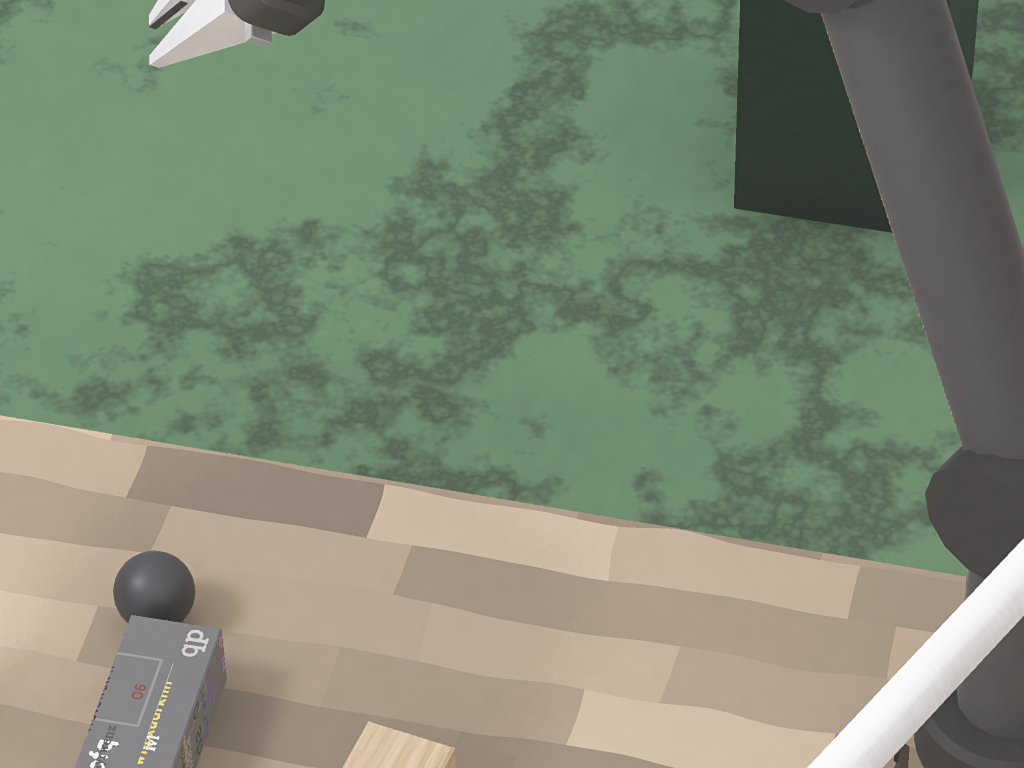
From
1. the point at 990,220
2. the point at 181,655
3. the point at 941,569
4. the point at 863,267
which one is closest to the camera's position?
the point at 990,220

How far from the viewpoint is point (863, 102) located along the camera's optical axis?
5.816 feet

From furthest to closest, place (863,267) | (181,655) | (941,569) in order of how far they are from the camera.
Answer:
(863,267), (941,569), (181,655)

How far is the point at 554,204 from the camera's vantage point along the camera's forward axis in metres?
3.37

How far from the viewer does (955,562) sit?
3097mm

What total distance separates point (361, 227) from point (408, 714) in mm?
1349

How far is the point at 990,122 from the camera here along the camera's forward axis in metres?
3.43

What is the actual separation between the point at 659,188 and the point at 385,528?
1.29m

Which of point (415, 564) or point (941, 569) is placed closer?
point (415, 564)

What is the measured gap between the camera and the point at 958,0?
3.23 m

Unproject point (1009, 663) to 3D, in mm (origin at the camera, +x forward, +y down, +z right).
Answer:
(1939, 127, 227)

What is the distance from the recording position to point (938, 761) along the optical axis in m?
1.99

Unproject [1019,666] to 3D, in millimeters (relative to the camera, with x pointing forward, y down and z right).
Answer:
(1939, 129, 231)

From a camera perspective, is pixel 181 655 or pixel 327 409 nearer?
pixel 181 655

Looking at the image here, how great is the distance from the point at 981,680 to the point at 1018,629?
0.149ft

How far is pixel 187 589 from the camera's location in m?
2.06

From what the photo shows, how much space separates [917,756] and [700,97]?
59.03 inches

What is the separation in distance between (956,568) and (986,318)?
129.3 cm

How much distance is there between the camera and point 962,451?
1.87m

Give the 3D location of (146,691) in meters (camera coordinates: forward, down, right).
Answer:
(1.999, 0.144, -0.172)

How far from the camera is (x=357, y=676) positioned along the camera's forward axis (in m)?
2.05

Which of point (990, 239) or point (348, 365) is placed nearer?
point (990, 239)

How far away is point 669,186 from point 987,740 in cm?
144.7
